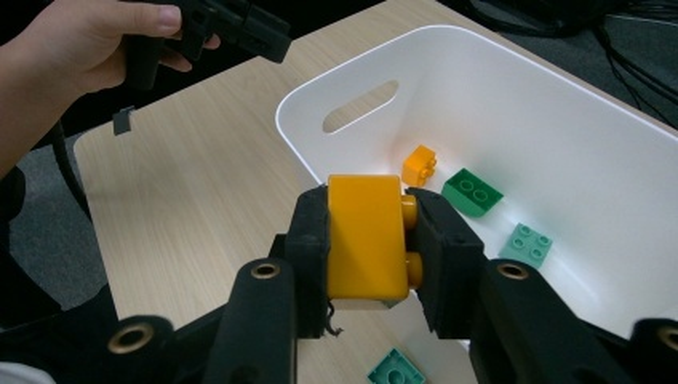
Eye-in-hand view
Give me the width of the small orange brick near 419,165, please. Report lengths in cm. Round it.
About 3 cm, judging by the image.
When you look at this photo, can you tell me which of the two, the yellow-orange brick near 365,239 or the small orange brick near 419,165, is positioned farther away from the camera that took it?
The small orange brick, I'd say.
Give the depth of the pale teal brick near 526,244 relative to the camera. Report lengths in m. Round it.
Its depth is about 0.30 m.
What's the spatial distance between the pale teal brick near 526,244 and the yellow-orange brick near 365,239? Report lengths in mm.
Somewhere around 263 mm.
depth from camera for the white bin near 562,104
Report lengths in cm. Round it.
It's roughly 25 cm from the lens.
